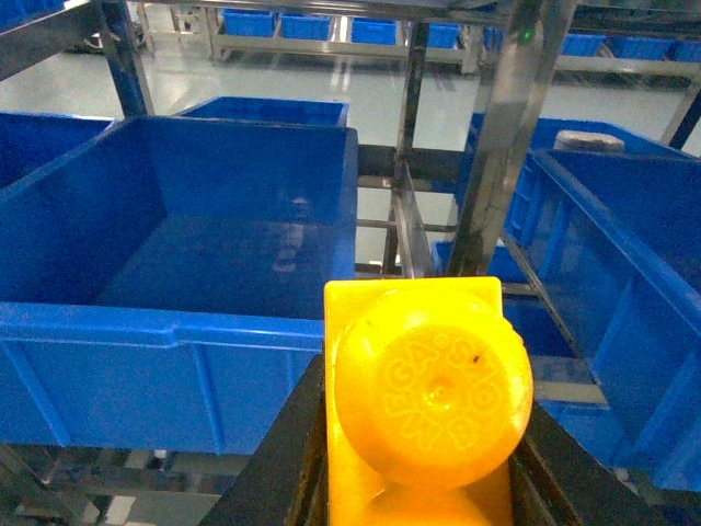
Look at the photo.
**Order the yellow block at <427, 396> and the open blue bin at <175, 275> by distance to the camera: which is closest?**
I'd say the yellow block.

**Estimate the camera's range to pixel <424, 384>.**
65 mm.

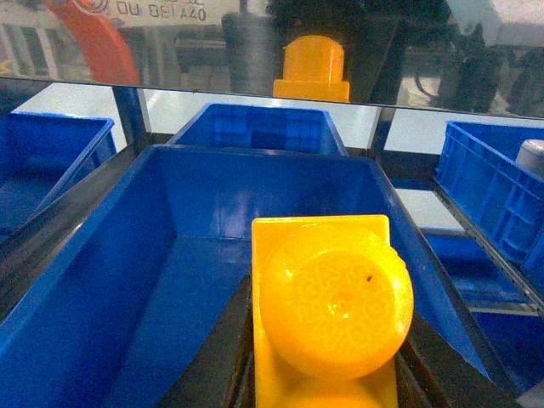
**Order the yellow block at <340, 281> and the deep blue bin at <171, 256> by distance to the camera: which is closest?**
I'd say the yellow block.

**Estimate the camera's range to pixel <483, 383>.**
63 mm.

